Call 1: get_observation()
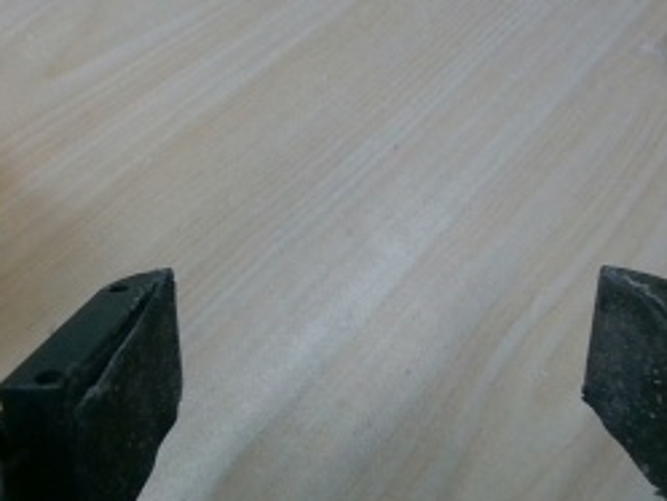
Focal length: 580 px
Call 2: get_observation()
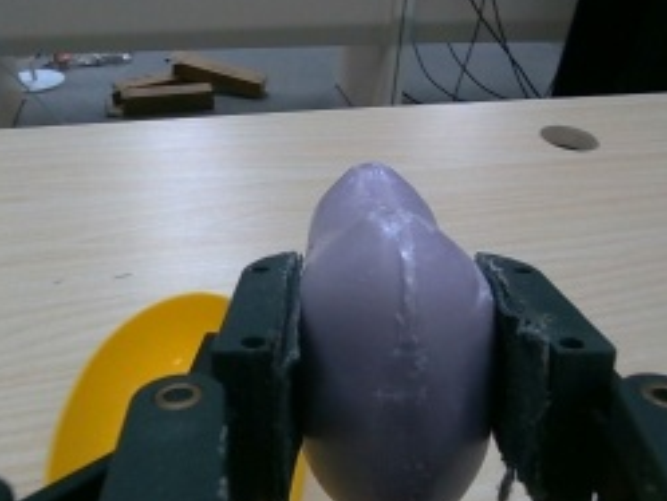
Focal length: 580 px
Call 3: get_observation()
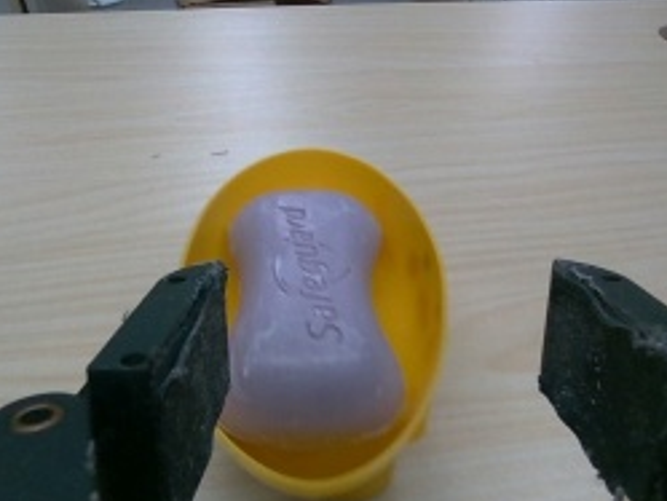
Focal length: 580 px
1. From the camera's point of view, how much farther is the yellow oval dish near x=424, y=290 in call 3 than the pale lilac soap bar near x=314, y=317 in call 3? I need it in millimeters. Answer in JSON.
{"answer_mm": 26}
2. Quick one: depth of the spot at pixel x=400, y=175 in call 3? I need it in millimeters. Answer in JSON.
{"answer_mm": 305}
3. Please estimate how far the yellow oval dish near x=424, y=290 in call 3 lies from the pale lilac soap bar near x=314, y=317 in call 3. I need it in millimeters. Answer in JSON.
{"answer_mm": 42}
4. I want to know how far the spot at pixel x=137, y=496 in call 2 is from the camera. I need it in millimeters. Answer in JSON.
{"answer_mm": 54}
